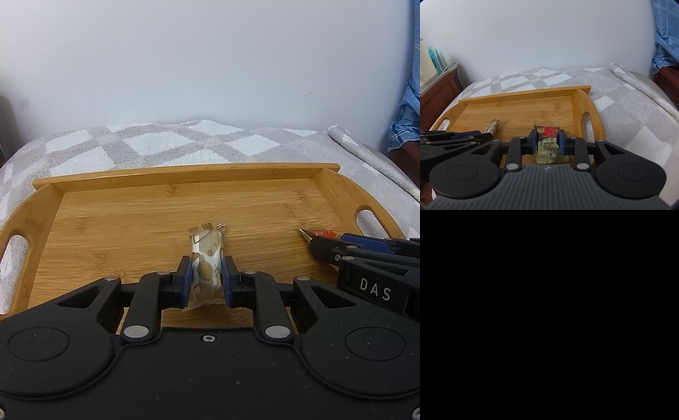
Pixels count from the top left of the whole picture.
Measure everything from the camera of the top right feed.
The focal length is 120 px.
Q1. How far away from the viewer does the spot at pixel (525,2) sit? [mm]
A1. The depth is 317 millimetres.

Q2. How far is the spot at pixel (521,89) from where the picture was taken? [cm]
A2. The camera is 34.8 centimetres from the spot at pixel (521,89).

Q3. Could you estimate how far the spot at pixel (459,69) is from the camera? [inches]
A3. Roughly 21.5 inches from the viewpoint.

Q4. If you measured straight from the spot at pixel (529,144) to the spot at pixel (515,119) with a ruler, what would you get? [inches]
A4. Roughly 5.4 inches.

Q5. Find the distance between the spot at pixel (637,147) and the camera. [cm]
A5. 14.1 centimetres.

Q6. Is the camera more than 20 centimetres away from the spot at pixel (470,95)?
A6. Yep

